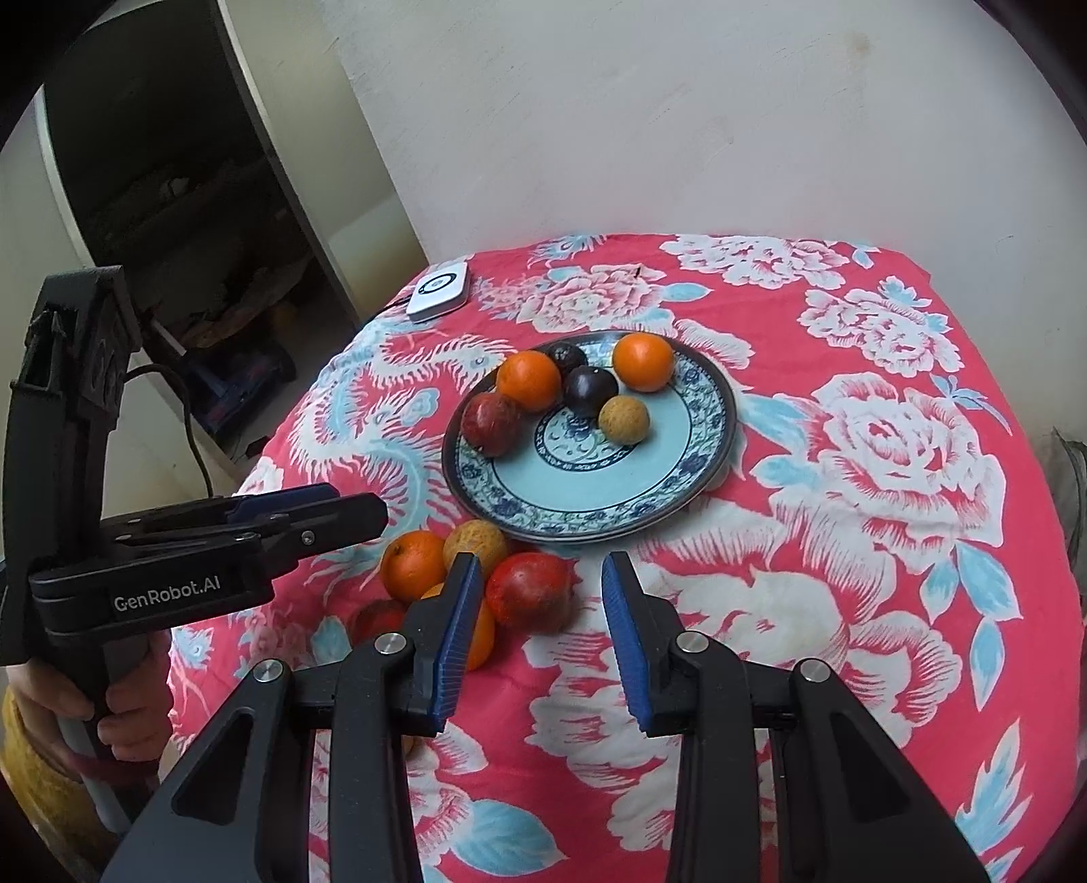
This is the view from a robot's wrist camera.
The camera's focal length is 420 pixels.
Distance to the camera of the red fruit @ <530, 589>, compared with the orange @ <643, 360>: closer.
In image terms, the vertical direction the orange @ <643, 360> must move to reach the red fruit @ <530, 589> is down.
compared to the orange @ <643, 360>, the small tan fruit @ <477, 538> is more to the left in this shot.
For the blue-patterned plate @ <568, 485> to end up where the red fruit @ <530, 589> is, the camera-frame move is 1.6 centimetres left, 3.1 centimetres down and 5.5 centimetres back.
